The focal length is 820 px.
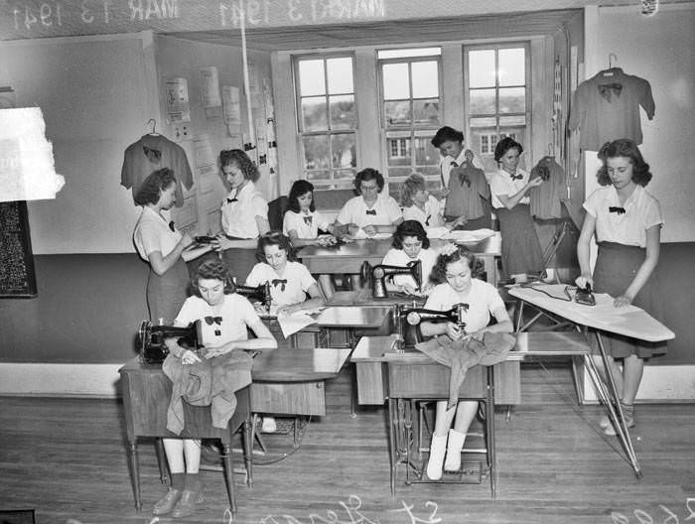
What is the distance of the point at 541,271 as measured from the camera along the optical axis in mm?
5832

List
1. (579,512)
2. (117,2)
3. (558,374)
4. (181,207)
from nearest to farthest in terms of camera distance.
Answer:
1. (579,512)
2. (117,2)
3. (558,374)
4. (181,207)

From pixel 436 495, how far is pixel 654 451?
3.83 feet

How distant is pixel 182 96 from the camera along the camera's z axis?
5805mm

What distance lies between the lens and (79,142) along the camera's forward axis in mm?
5023

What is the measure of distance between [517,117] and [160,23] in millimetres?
4383

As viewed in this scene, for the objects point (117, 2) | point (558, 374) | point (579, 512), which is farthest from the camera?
point (558, 374)

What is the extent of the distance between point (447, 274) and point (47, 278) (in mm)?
2769

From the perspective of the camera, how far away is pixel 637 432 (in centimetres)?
425

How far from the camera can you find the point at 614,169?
162 inches

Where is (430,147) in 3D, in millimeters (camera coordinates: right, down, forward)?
(846, -1171, 8352)

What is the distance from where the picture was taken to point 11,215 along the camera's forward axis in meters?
5.03

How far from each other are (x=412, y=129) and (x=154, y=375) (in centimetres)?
533

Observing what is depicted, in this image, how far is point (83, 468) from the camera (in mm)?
4238

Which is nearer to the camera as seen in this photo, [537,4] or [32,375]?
[537,4]

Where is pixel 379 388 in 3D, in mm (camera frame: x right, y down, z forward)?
(148, 579, 3744)

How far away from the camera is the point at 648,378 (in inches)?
182

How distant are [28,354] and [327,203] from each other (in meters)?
3.86

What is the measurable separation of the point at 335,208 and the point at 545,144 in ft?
7.23

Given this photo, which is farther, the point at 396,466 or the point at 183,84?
the point at 183,84

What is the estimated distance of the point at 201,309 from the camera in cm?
383

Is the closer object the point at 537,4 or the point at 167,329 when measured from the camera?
the point at 167,329

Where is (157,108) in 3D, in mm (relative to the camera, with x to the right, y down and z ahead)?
(-1218, -983, 5242)
